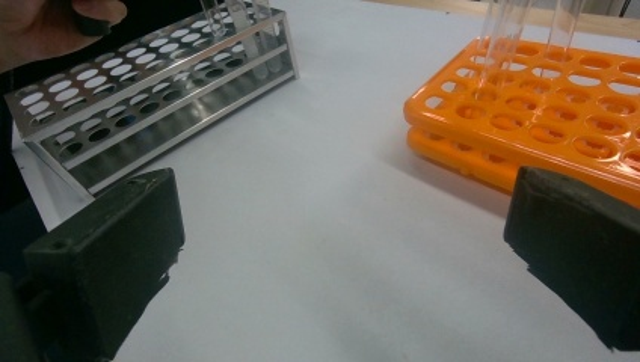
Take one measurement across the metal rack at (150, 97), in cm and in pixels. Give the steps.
Physical size ≈ 24.1 cm
Edge pixels: (33, 152), (289, 41)
Size in the image = √((289 − 33)² + (152 − 41)²) = 279 px
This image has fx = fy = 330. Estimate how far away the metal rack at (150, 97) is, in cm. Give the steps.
Distance from the camera = focal length × physical size ÷ size in the image = 330 × 24.1 ÷ 279 = 28.5 cm
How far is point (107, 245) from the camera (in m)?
0.061
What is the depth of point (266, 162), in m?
0.282
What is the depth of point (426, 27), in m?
0.411
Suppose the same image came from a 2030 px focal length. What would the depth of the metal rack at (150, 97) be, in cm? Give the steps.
Distance from the camera = focal length × physical size ÷ size in the image = 2030 × 24.1 ÷ 279 = 175.4 cm
